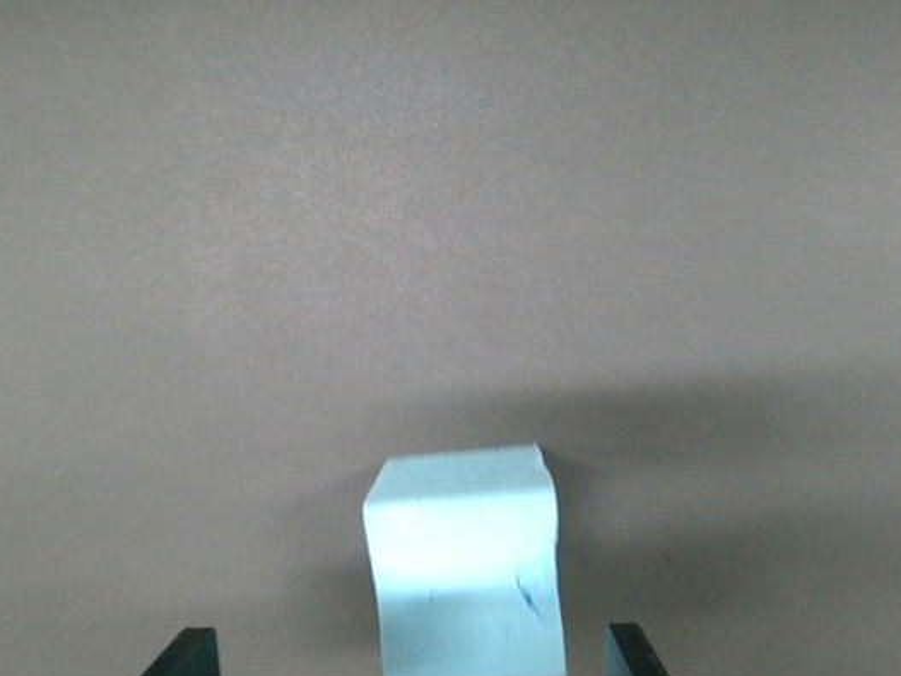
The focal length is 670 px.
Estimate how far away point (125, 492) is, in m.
0.252
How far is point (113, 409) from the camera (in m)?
0.248
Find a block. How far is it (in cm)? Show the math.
Position in the image: (467, 570)
Endpoints: (373, 577), (557, 566)
Size in pixels = √((557 − 373)² + (577 − 566)²) = 184 px
True size ≈ 5.2 cm
Depth = focal length × true size ÷ size in pixels = 670 × 5.2 ÷ 184 = 18.9 cm
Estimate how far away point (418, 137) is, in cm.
23.1
